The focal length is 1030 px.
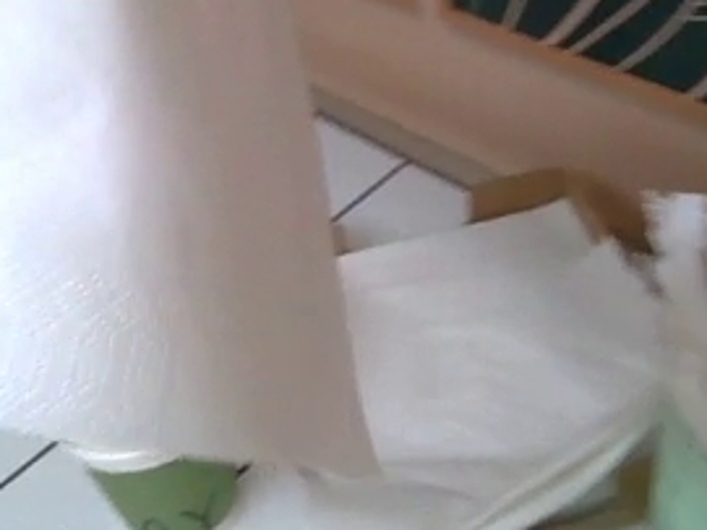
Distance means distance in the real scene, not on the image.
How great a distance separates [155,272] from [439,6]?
0.55m

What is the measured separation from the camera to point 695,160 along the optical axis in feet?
2.07

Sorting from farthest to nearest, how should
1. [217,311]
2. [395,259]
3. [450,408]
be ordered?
[395,259]
[450,408]
[217,311]

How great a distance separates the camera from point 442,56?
0.73 meters

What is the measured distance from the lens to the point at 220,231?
210mm

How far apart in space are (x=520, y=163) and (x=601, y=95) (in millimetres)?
101

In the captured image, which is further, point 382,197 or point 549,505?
point 382,197

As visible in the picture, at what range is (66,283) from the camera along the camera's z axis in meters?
0.18

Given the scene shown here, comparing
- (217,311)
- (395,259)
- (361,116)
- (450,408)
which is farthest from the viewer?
(361,116)

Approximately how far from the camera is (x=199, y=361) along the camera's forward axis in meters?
0.20

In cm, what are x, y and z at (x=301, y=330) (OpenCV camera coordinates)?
(-1.2, 1.5, 24.1)

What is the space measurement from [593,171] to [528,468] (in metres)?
0.24

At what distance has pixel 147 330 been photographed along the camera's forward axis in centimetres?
19.2

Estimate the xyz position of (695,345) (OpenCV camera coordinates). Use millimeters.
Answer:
(118, 27, 379)

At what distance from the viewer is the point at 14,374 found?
0.18 metres

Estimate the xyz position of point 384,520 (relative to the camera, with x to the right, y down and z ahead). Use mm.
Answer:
(13, 116, 489)

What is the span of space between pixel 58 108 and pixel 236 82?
0.158 ft

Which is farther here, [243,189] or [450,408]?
[450,408]

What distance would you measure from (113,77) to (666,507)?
32.5 centimetres

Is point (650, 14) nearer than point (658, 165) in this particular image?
Yes

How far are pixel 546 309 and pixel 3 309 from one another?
45.4 cm

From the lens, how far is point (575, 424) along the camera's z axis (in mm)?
546

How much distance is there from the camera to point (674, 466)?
1.340ft
